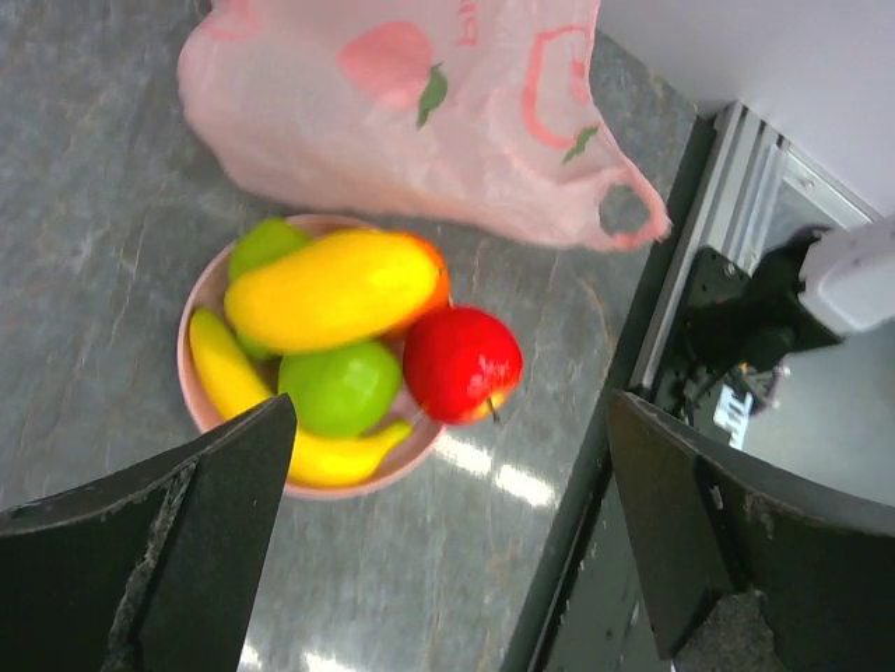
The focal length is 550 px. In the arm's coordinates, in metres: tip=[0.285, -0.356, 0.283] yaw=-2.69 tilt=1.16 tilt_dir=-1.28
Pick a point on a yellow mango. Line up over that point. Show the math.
Yellow mango: at (350, 286)
Where the gripper would land: (338, 449)
Offset right in the image ≈ -0.008 m, after correcting for the viewing angle (in raw pixels, the point is right of the landing spot)
Offset up in the image ≈ 0.083 m
Image right, in the arm's axes = (cos(yaw), sin(yaw)) = (cos(-2.69), sin(-2.69)) = (-0.900, -0.436)
Image up, in the arm's axes = (-sin(yaw), cos(yaw)) = (0.436, -0.900)
Move = offset right · image right + offset up · image up = -0.008 · (-0.900, -0.436) + 0.083 · (0.436, -0.900) = (0.043, -0.071) m
Target = tip + move = (0.285, -0.356) + (0.043, -0.071) = (0.328, -0.427) m
Distance to move = √(0.043² + (-0.071)²) = 0.083 m
Lined up before moving (within 0.02 m)? 0.083 ≥ 0.02, so no
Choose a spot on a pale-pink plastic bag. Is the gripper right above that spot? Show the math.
Pale-pink plastic bag: at (445, 108)
Where the gripper would land: (338, 449)
Offset right in the image ≈ 0.042 m
Offset up in the image ≈ 0.197 m
Image right, in the arm's axes = (cos(yaw), sin(yaw)) = (cos(-2.69), sin(-2.69)) = (-0.900, -0.436)
Image up, in the arm's axes = (-sin(yaw), cos(yaw)) = (0.436, -0.900)
Move = offset right · image right + offset up · image up = 0.042 · (-0.900, -0.436) + 0.197 · (0.436, -0.900) = (0.048, -0.196) m
Target = tip + move = (0.285, -0.356) + (0.048, -0.196) = (0.333, -0.552) m
Distance to move = √(0.048² + (-0.196)²) = 0.202 m
Lined up (within 0.02 m)? 0.202 ≥ 0.02, so no
